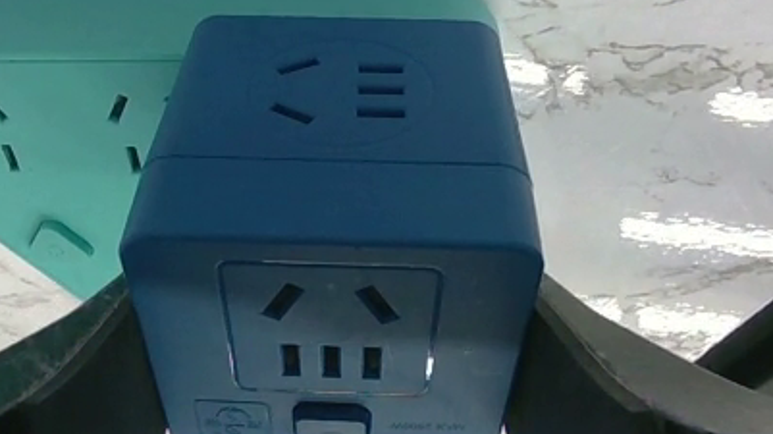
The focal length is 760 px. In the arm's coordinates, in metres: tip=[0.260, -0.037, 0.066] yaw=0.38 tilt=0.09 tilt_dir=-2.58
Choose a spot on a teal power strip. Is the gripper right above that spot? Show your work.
Teal power strip: pixel (12, 99)
Going straight down, the gripper lands at: (335, 265)
Error right in the image ≈ -0.072 m
Error up in the image ≈ 0.011 m
Image right, in the arm's axes = (cos(yaw), sin(yaw)) = (cos(0.38), sin(0.38)) = (0.929, 0.371)
Image up, in the arm's axes = (-sin(yaw), cos(yaw)) = (-0.371, 0.929)
Move = error right · image right + error up · image up = -0.072 · (0.929, 0.371) + 0.011 · (-0.371, 0.929) = (-0.071, -0.016) m
Goal = tip + move = (0.260, -0.037) + (-0.071, -0.016) = (0.189, -0.053) m
Length of the move = √((-0.071)² + (-0.016)²) = 0.073 m
Lined up (within 0.02 m)? 0.073 ≥ 0.02, so no
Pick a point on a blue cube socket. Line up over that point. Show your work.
Blue cube socket: pixel (334, 253)
Going straight down, the gripper lands at: (335, 265)
Error right in the image ≈ 0.003 m
Error up in the image ≈ 0.042 m
Image right, in the arm's axes = (cos(yaw), sin(yaw)) = (cos(0.38), sin(0.38)) = (0.929, 0.371)
Image up, in the arm's axes = (-sin(yaw), cos(yaw)) = (-0.371, 0.929)
Move = error right · image right + error up · image up = 0.003 · (0.929, 0.371) + 0.042 · (-0.371, 0.929) = (-0.013, 0.040) m
Goal = tip + move = (0.260, -0.037) + (-0.013, 0.040) = (0.247, 0.003) m
Length of the move = √((-0.013)² + 0.040²) = 0.042 m
Already lined up (within 0.02 m)? 0.042 ≥ 0.02, so no
